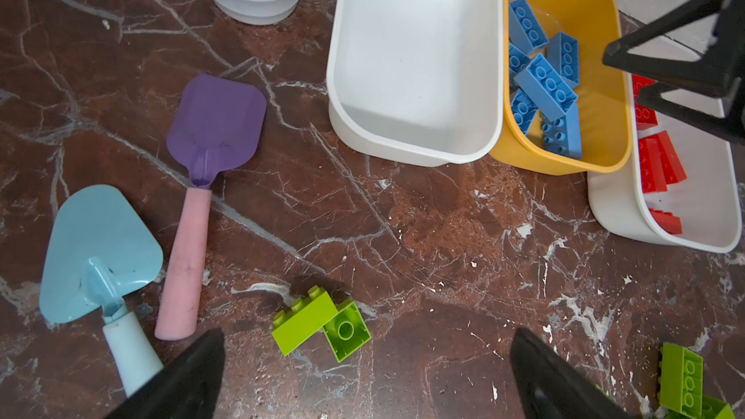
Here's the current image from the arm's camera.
In the camera view, which side of the purple toy shovel, left or right, faces away from the gripper?
A) right
B) left
-> B)
If a laser dot intended for the small green lego at x=682, y=364 fell on the purple toy shovel, would the dot be off to the left or right of where it should be?
A) left
B) right
-> A)
If the image were mirrored left to right before planning, on which side, left or right, would the small green lego at x=682, y=364 appear?
A) left
B) right
-> A)
In pixel coordinates where y counts downward from the top row, which of the purple toy shovel or the small green lego at x=682, y=364 has the larger y value?
A) the small green lego
B) the purple toy shovel
-> A)
